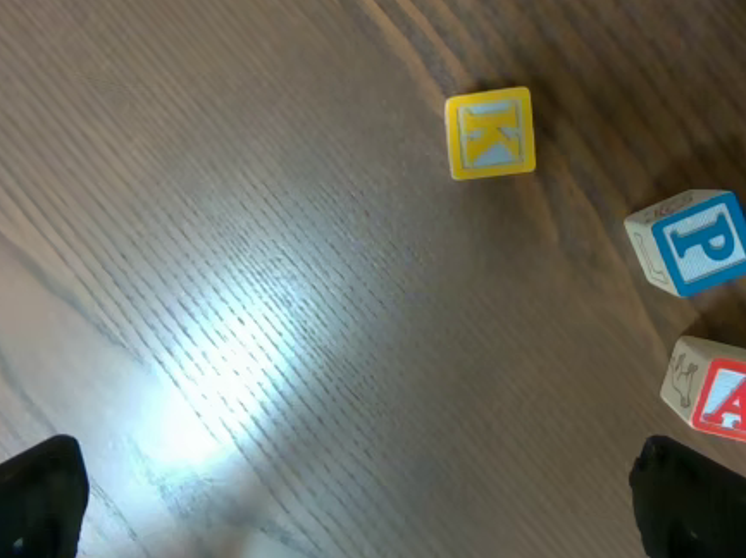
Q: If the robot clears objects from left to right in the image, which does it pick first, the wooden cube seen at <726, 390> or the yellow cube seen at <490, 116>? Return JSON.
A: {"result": "the yellow cube"}
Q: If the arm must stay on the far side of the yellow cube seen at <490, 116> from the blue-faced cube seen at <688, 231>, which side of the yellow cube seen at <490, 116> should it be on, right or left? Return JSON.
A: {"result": "left"}
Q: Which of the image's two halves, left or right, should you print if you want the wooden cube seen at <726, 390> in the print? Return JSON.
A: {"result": "right"}
